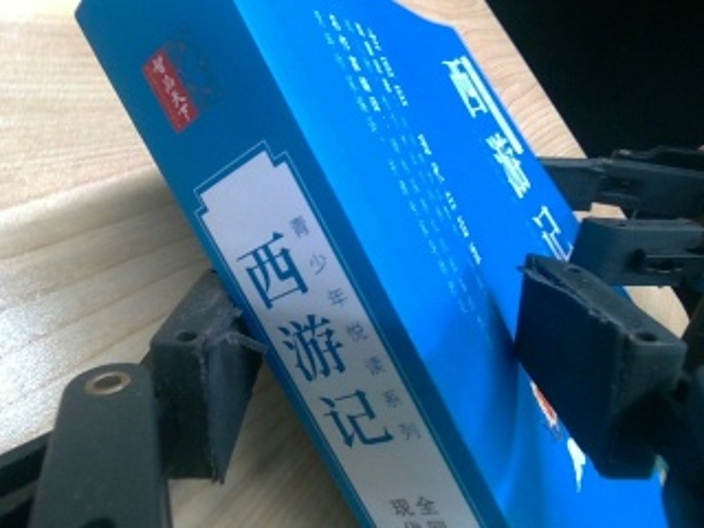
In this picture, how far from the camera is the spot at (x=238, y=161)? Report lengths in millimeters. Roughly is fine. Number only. 75
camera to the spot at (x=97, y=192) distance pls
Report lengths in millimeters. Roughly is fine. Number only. 120
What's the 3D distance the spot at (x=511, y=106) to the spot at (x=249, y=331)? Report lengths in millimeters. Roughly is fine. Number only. 341
